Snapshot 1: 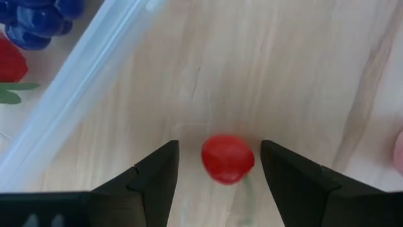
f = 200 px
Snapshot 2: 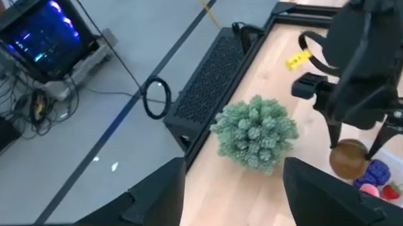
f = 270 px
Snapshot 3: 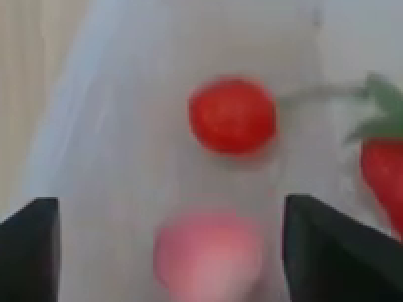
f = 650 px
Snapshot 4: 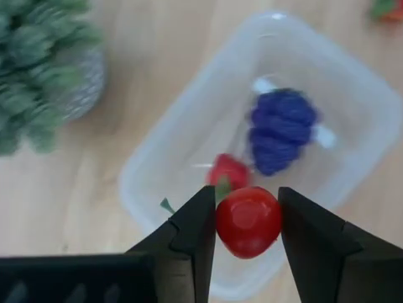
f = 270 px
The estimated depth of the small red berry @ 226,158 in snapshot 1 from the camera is 10 centimeters.
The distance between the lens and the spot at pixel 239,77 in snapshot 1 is 11 centimeters.
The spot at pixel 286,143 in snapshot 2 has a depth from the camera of 47 centimeters.
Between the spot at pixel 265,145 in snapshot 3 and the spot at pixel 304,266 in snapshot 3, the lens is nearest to the spot at pixel 304,266 in snapshot 3.
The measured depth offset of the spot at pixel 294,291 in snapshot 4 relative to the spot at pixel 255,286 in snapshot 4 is 4 centimeters.
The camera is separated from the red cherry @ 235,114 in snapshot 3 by 18 centimeters.
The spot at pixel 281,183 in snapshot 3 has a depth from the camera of 20 centimeters.
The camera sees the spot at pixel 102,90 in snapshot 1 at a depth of 11 centimeters.
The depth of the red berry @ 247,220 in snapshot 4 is 9 centimeters.
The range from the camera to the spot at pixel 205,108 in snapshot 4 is 21 centimeters.
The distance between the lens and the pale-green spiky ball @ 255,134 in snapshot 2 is 44 centimeters.
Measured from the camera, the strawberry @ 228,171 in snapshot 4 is 20 centimeters away.
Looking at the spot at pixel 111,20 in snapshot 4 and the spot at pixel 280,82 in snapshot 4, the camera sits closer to the spot at pixel 280,82 in snapshot 4.
